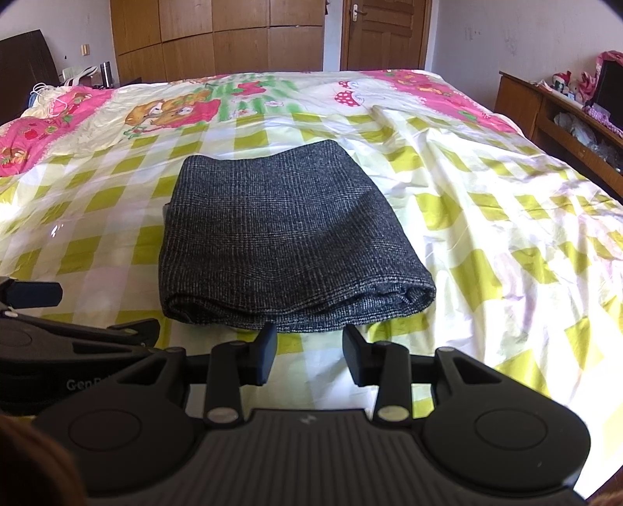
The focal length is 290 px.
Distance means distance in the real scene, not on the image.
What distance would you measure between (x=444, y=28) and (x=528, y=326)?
316.4 centimetres

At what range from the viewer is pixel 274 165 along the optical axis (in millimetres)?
303

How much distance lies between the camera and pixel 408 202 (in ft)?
1.05

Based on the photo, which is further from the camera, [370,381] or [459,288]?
[459,288]

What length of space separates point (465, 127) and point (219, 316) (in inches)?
27.18

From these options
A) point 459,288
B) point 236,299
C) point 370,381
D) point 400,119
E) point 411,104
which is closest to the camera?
point 370,381

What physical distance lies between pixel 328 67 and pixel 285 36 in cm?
76.8

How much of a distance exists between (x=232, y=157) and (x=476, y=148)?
44.1 cm

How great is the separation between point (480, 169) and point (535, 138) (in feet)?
3.77

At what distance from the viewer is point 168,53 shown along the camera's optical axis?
1631mm

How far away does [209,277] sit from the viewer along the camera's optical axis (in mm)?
188

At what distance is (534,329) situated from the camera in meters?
0.20

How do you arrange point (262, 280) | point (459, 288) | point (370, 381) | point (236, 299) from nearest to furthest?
point (370, 381) → point (236, 299) → point (262, 280) → point (459, 288)

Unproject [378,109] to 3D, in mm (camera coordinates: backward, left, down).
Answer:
(-537, -148, -318)

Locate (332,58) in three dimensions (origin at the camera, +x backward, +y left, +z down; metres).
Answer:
(-2.308, -0.245, -1.959)

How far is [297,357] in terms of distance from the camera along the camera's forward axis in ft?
0.69

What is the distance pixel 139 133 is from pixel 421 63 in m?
3.05

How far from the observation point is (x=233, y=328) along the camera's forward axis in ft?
0.73

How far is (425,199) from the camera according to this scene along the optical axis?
0.33 m

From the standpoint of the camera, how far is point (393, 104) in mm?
615

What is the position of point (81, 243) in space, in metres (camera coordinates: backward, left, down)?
(-0.278, 0.280, -0.022)

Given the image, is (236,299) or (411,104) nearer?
(236,299)

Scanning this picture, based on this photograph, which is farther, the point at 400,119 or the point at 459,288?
the point at 400,119
